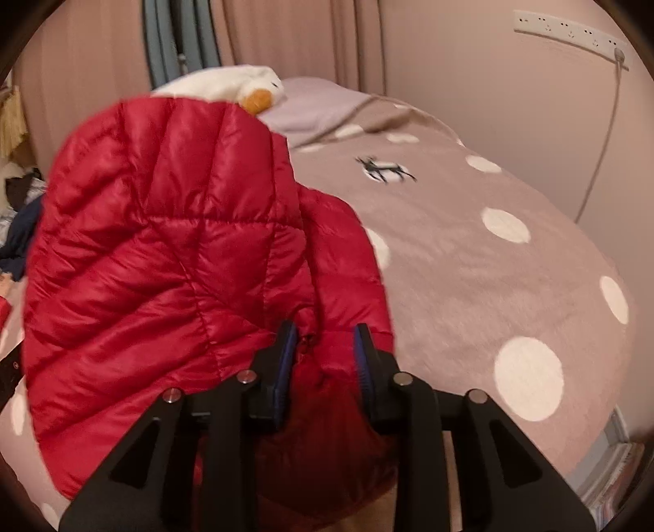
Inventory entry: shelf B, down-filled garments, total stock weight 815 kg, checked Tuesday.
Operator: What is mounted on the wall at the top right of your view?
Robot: It is a white power strip with a cable plugged into it.
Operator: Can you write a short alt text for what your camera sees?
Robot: A black gripper holds a puffy red quilted garment over a bed with polka-dot bedding.
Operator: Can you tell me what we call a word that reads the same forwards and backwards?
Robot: A palindrome
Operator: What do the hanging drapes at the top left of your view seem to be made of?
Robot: Woven fabric
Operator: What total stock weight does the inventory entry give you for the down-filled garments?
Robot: The entry gives a total stock weight of 815 kg.
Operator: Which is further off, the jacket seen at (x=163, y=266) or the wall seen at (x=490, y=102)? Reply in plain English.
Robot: The wall, I'd say.
